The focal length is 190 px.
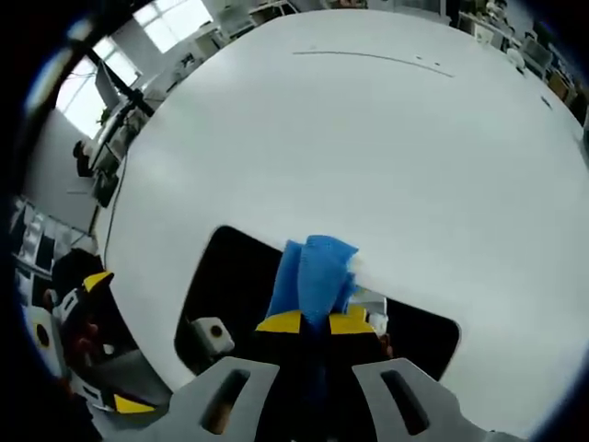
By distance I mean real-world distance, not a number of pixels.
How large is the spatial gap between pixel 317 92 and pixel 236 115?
11.8 centimetres

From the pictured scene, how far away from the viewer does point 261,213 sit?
0.170 m

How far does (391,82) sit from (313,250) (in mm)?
246

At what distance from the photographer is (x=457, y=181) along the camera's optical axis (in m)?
0.134

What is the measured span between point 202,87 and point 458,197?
0.523m

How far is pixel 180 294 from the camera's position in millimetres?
167

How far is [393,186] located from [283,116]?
151 millimetres

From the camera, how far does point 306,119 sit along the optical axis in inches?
7.69

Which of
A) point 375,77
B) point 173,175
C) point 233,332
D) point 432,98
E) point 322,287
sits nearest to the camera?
point 322,287

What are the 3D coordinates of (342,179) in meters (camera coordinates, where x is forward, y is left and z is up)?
(0.161, -0.030, 0.039)

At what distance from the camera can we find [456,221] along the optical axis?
0.126 m

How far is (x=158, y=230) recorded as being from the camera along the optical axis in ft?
0.670

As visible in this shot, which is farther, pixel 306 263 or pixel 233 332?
pixel 233 332

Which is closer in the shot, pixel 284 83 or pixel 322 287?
pixel 322 287

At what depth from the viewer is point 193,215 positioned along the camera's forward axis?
192 millimetres

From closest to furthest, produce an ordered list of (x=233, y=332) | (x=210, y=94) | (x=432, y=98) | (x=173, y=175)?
(x=233, y=332), (x=432, y=98), (x=173, y=175), (x=210, y=94)

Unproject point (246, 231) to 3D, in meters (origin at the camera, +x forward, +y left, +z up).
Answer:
(0.167, 0.054, -0.006)

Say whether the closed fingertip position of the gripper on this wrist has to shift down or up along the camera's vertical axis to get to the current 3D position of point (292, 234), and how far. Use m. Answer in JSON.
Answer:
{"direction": "up", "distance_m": 0.048}

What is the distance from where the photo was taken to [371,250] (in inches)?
5.43

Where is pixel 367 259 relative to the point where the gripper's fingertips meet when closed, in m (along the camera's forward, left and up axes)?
(0.009, -0.033, 0.030)

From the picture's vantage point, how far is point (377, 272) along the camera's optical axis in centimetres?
13.2

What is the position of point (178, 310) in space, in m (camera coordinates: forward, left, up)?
(0.161, 0.140, -0.093)

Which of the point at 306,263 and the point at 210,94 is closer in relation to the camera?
the point at 306,263

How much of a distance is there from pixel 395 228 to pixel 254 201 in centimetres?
12.5

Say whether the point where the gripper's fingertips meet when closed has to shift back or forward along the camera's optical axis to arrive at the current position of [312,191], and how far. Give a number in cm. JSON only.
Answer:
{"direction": "forward", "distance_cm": 3.7}

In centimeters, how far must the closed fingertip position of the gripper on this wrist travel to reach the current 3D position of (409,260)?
7.0

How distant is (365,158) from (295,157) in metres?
0.067
